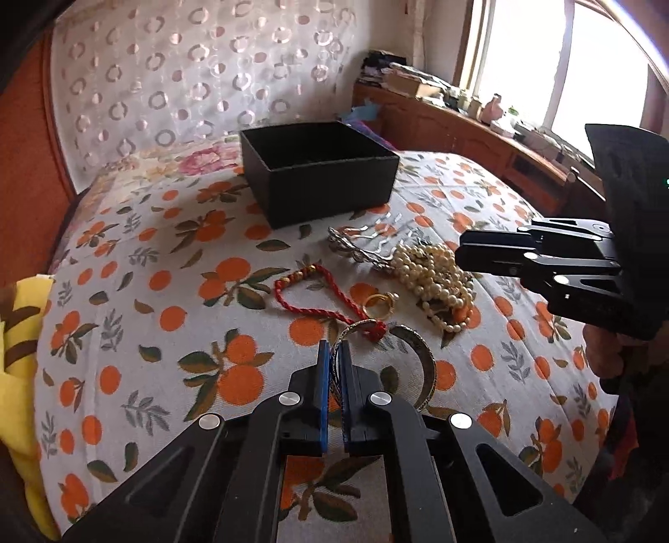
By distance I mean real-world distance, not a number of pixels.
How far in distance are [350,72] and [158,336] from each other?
238.3 cm

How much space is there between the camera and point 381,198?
24.7cm

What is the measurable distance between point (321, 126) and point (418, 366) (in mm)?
284

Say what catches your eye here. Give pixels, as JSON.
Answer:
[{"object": "shiny metal bangle", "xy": [418, 347]}, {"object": "red cord bracelet", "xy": [318, 293]}]

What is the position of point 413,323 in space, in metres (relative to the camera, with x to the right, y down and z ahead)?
(0.054, 0.027, 0.168)

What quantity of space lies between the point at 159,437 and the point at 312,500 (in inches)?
3.54

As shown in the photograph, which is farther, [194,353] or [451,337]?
[451,337]

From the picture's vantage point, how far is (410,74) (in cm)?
126.4

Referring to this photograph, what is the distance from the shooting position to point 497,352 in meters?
0.158

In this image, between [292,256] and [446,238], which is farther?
[446,238]

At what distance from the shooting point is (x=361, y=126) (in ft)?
4.116

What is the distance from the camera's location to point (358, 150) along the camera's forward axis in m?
0.260

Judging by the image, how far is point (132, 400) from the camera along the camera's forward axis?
10.9cm

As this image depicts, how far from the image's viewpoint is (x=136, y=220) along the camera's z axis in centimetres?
21.4

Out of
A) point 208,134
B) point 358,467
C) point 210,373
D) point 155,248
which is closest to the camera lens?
point 358,467

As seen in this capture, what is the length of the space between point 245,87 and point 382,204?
6.372 feet

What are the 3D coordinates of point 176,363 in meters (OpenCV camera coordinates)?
(-0.097, 0.048, 0.131)

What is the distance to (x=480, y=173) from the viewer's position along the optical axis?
0.386 m
